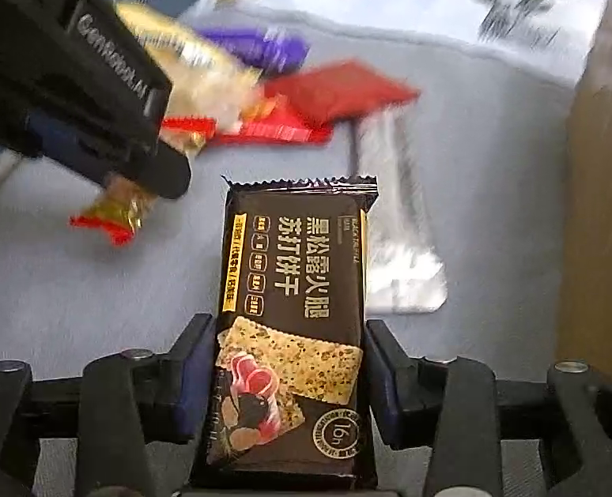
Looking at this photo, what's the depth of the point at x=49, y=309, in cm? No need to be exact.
24cm
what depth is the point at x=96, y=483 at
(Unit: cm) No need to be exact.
6cm
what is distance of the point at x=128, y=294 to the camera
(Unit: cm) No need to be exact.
25cm
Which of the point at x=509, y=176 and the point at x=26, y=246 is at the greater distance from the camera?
the point at x=509, y=176
